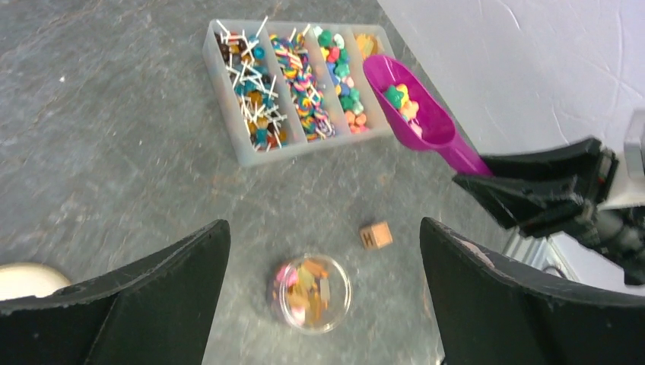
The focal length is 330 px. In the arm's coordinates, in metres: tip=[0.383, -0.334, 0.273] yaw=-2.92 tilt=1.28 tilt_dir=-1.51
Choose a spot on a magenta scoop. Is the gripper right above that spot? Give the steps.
Magenta scoop: at (433, 134)
Where the gripper would land: (215, 272)
Offset right in the image ≈ 0.182 m
Offset up in the image ≈ 0.136 m
Image right, in the arm's axes = (cos(yaw), sin(yaw)) = (cos(-2.92), sin(-2.92)) = (-0.976, -0.220)
Image up, in the arm's axes = (-sin(yaw), cos(yaw)) = (0.220, -0.976)
Move = offset right × image right + offset up × image up = 0.182 × (-0.976, -0.220) + 0.136 × (0.220, -0.976) = (-0.148, -0.173) m
Goal = tip + move = (0.383, -0.334) + (-0.148, -0.173) = (0.235, -0.507) m
Distance to move = √((-0.148)² + (-0.173)²) = 0.228 m
Lined up (within 0.02 m)? 0.228 ≥ 0.02, so no
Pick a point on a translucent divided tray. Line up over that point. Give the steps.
Translucent divided tray: at (299, 146)
Where the gripper would land: (215, 272)
Offset right in the image ≈ 0.074 m
Offset up in the image ≈ 0.148 m
Image right, in the arm's axes = (cos(yaw), sin(yaw)) = (cos(-2.92), sin(-2.92)) = (-0.976, -0.220)
Image up, in the arm's axes = (-sin(yaw), cos(yaw)) = (0.220, -0.976)
Move = offset right × image right + offset up × image up = 0.074 × (-0.976, -0.220) + 0.148 × (0.220, -0.976) = (-0.040, -0.161) m
Goal = tip + move = (0.383, -0.334) + (-0.040, -0.161) = (0.343, -0.495) m
Distance to move = √((-0.040)² + (-0.161)²) = 0.166 m
Lined up already (within 0.02 m)? 0.166 ≥ 0.02, so no
